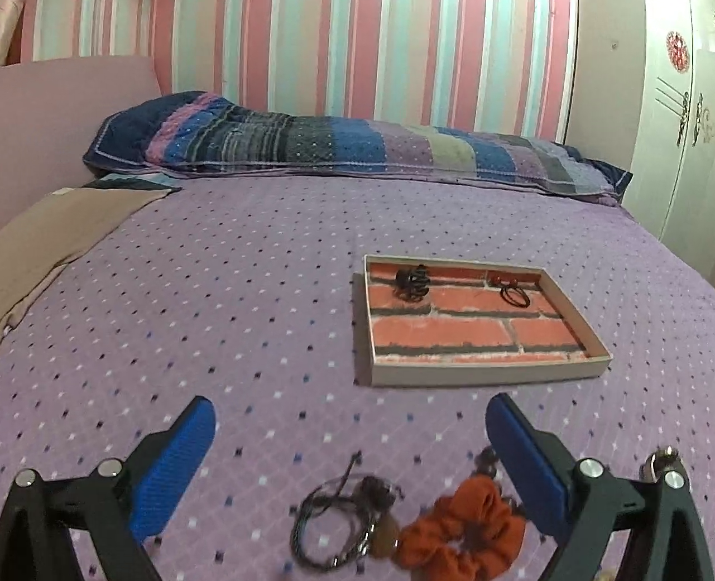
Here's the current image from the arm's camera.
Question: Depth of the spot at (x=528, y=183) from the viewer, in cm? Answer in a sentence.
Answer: I'd estimate 113.6 centimeters.

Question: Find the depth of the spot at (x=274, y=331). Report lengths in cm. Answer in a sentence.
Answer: It's about 42.3 centimeters away.

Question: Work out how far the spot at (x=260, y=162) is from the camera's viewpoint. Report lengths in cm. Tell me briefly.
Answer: Maybe 103.3 centimeters.

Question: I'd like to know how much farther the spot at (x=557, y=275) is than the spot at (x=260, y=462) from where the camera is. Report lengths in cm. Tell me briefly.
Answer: Just about 34.8 centimeters.

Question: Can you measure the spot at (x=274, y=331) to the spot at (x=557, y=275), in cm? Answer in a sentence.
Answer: That's roughly 55.3 centimeters.

